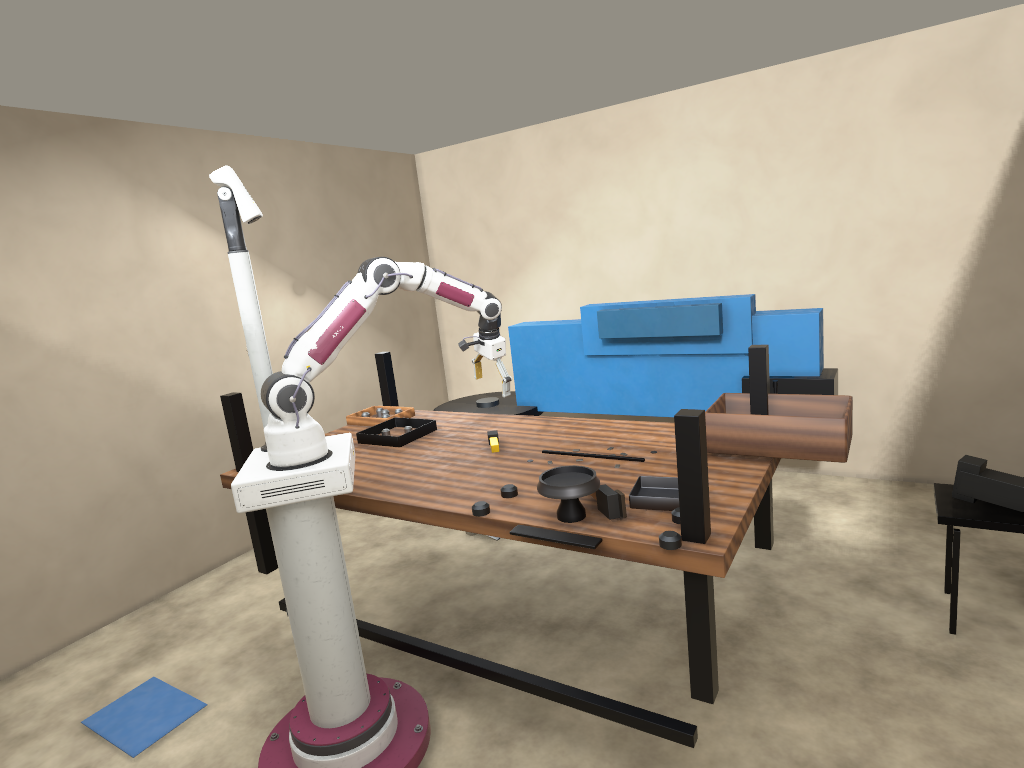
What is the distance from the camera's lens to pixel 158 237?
2744mm

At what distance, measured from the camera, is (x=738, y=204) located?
3.18 m

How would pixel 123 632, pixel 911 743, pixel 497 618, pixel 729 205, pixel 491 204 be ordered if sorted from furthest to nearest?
pixel 491 204
pixel 729 205
pixel 123 632
pixel 497 618
pixel 911 743

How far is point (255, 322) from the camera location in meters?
1.64

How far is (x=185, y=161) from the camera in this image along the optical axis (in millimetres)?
2843

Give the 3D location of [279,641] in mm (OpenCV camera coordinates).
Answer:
(-894, 990, 2326)

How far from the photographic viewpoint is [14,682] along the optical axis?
2261 mm

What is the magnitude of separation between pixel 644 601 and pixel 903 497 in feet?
5.01

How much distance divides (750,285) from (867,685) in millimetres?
2053

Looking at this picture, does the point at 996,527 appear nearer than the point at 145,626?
Yes

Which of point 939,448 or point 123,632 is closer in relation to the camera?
point 123,632

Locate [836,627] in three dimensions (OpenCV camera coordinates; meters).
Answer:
(1.093, 0.820, 2.038)

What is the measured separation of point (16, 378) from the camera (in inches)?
90.87

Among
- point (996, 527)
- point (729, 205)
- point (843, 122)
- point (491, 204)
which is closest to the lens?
point (996, 527)

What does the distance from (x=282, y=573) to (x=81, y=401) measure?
60.87 inches

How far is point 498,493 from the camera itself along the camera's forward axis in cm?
164.7

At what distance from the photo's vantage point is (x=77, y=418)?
8.144 ft

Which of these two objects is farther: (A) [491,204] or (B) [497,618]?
(A) [491,204]

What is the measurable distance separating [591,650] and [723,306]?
162.8cm

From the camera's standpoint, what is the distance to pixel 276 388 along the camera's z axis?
4.866 ft

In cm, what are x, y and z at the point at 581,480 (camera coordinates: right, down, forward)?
(16.5, 22.9, 143.8)

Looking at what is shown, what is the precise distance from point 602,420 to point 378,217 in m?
2.39

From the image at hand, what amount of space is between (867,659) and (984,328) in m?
1.77
